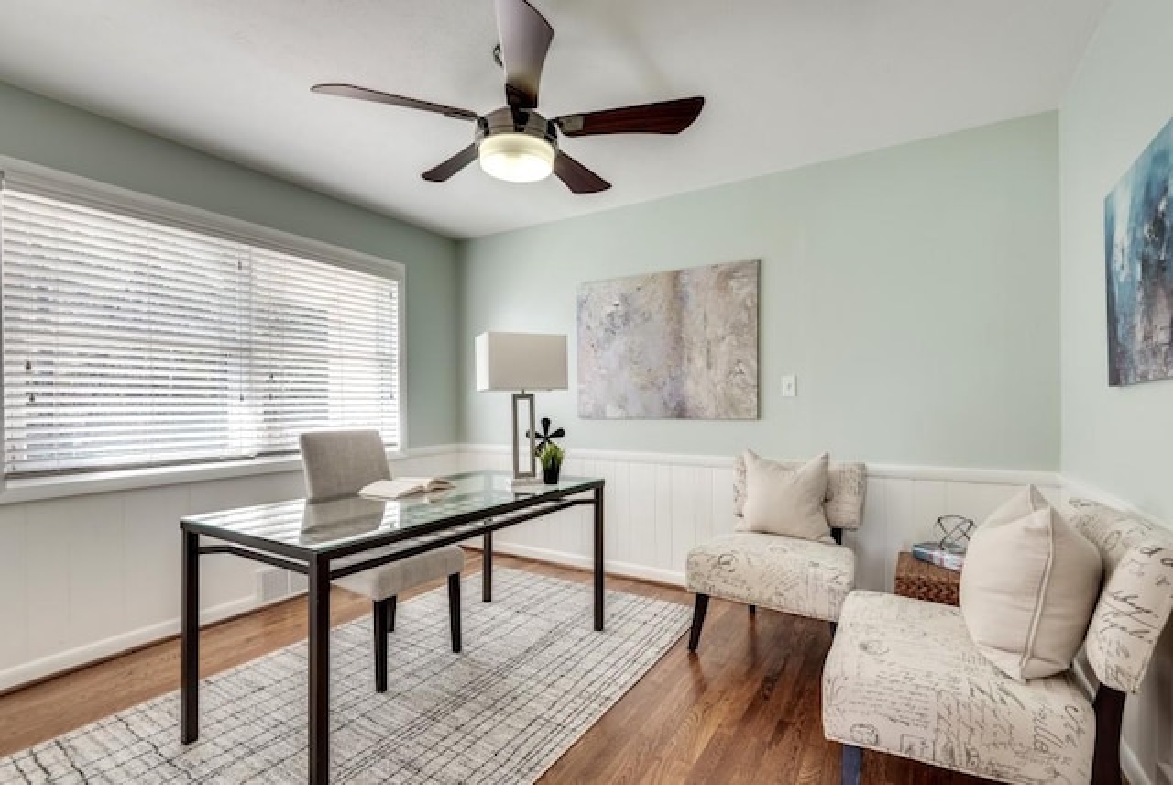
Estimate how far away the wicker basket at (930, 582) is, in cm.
213.1
